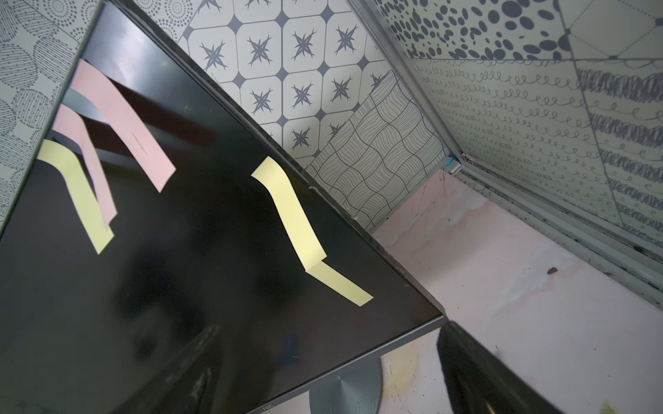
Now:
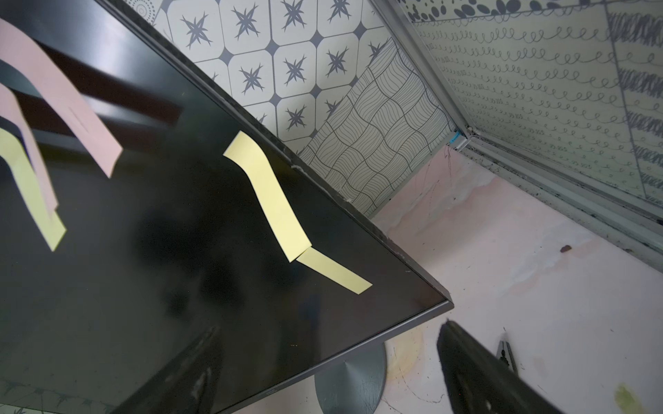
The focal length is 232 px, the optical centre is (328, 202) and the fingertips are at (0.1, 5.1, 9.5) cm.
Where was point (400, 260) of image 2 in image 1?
[399, 275]
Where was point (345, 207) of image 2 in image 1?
[353, 225]
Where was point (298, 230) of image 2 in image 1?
[315, 244]
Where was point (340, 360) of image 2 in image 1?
[335, 375]
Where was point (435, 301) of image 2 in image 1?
[430, 316]
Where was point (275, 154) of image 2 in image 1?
[295, 176]
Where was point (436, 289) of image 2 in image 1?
[432, 304]
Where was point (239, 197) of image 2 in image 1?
[258, 213]
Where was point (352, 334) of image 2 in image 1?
[351, 347]
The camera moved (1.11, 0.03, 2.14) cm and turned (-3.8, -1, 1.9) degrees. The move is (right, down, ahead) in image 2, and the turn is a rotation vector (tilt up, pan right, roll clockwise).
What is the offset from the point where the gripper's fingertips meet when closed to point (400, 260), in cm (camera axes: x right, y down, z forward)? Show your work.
In image 1: (399, 275)
Lens distortion: small
With the camera's turn undone = (399, 275) rotated by (3.8, 1, -1.9) degrees = (404, 256)
Disparity in x = 404 − 400 = 4 px, too small to triangulate
Depth by eye ≈ 20.1 cm
Right of the camera ≈ 6.2 cm
Down from the camera ≈ 4.7 cm
From the fingertips = (right, down, depth) − fingertips = (6.2, 4.7, 20.1) − (0.1, 5.1, 9.5) = (6.1, -0.4, 10.6) cm
Between the fingers? no
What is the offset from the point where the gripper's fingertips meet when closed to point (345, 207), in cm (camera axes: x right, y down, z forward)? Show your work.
In image 1: (353, 225)
Lens distortion: small
With the camera's turn undone = (353, 225) rotated by (3.8, 1, -1.9) degrees = (357, 209)
Disparity in x = 357 − 345 = 12 px
Pixels from centre = 357 − 328 = 29 px
Depth = (focal length × move right − pixels from centre × move ahead) / disparity = (232 × 1.11 − 29 × 2.14) / 12 = (257.52 − 62.06) / 12 = 195.46 / 12 = 16.3 cm
Right of the camera = (x − centre x) × depth / focal length = (345 − 328) × 16.3 / 232 = 1.2 cm
Down from the camera = (y − centre y) × depth / focal length = (207 − 202) × 16.3 / 232 = 0.4 cm
From the fingertips = (right, down, depth) − fingertips = (1.2, 0.4, 16.3) − (0.1, 5.1, 9.5) = (1.1, -4.7, 6.8) cm
Between the fingers? no
